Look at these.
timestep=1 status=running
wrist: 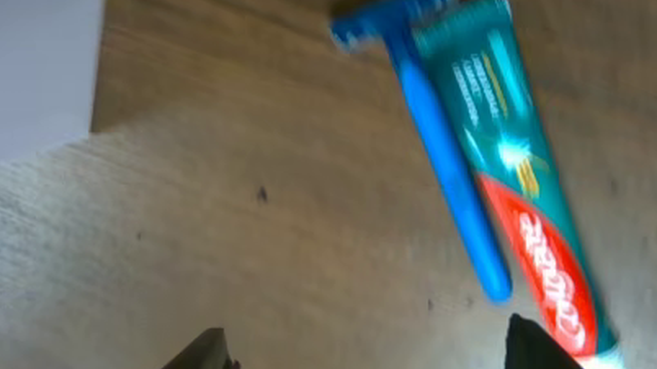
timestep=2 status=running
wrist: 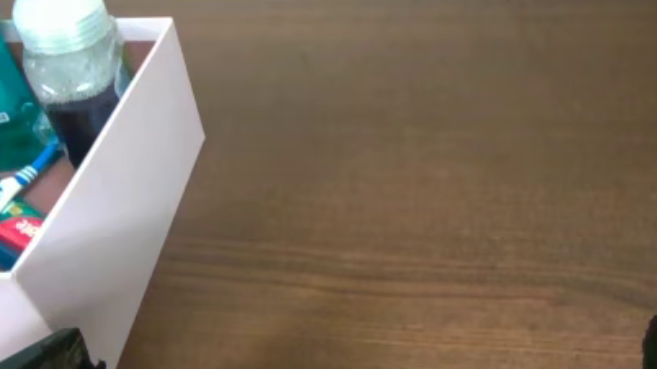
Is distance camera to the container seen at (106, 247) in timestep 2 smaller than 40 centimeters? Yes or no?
Yes
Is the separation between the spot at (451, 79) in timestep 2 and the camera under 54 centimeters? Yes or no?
Yes
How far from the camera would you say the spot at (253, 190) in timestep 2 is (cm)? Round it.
The camera is separated from the spot at (253, 190) in timestep 2 by 34 centimeters.
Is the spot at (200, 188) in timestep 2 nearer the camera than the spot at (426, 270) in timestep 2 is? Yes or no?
No
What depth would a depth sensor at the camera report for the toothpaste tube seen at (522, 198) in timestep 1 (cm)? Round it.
The depth at the toothpaste tube seen at (522, 198) in timestep 1 is 17 centimeters.
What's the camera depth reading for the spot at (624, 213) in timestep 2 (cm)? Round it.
The distance from the camera to the spot at (624, 213) in timestep 2 is 31 centimeters.
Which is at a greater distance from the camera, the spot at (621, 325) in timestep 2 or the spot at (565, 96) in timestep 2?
Measured from the camera, the farther of the spot at (621, 325) in timestep 2 and the spot at (565, 96) in timestep 2 is the spot at (565, 96) in timestep 2.
